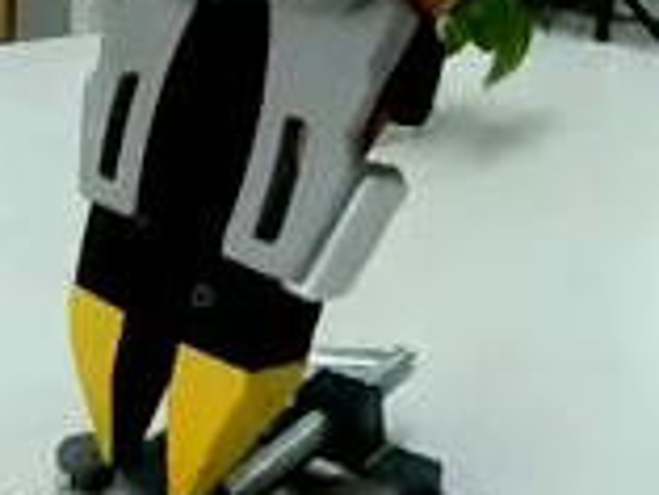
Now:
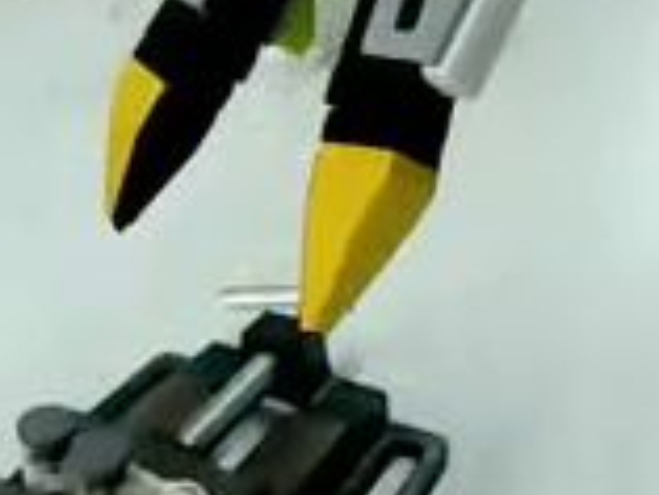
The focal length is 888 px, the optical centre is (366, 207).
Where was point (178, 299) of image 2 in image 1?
hidden
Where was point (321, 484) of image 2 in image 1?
out of view
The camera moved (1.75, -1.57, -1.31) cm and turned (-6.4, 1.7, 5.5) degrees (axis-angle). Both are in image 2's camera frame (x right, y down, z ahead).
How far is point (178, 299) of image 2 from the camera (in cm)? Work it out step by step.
Match in image 1: hidden, so can't triangulate
Estimated depth ≈ 44.6 cm
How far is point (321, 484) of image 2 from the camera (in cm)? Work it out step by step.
Match in image 1: out of view, so can't triangulate
Estimated depth ≈ 29.5 cm
